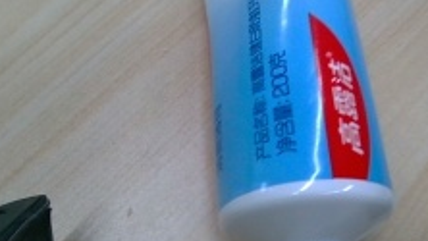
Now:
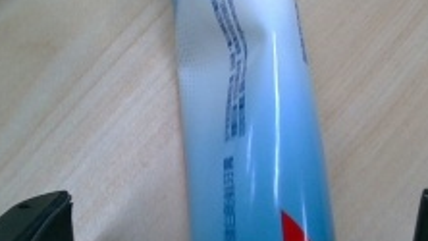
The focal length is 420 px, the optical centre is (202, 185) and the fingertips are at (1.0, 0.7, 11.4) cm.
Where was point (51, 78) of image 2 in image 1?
out of view
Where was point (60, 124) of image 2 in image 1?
[86, 16]
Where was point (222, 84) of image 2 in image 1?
out of view
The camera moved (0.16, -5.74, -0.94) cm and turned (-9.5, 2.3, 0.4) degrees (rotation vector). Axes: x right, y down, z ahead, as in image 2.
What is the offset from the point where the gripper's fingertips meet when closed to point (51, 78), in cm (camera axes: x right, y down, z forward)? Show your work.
Match in image 1: out of view, so can't triangulate
Estimated depth ≈ 13.6 cm
Right of the camera = (x - centre x) · depth / focal length = (51 - 202) · 13.6 / 420 = -4.9 cm
Down from the camera = (y - centre y) · depth / focal length = (78 - 185) · 13.6 / 420 = -3.5 cm
From the fingertips = (right, down, depth) - fingertips = (-4.9, -3.5, 13.6) - (1.0, 0.7, 11.4) = (-5.9, -4.2, 2.2) cm
Between the fingers? no
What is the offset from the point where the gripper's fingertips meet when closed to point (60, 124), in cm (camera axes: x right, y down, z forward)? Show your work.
Match in image 1: (86, 16)
Lens distortion: small
With the camera's turn undone = (86, 16) rotated by (9.5, -2.3, -0.4) degrees = (55, -73)
Shift in y = -73 - 124 = -197 px
Pixels from centre = -73 - 185 = -258 px
Depth = (focal length · move down - pixels from centre · move ahead) / shift = (420 · (-5.74) - (-258) · (-0.94)) / (-197) = (-2410.8 - 242.52) / (-197) = -2653.32 / (-197) = 13.5 cm
Right of the camera = (x - centre x) · depth / focal length = (60 - 202) · 13.5 / 420 = -4.6 cm
Down from the camera = (y - centre y) · depth / focal length = (124 - 185) · 13.5 / 420 = -2.0 cm
From the fingertips = (right, down, depth) - fingertips = (-4.6, -2.0, 13.5) - (1.0, 0.7, 11.4) = (-5.6, -2.7, 2.1) cm
Between the fingers? no
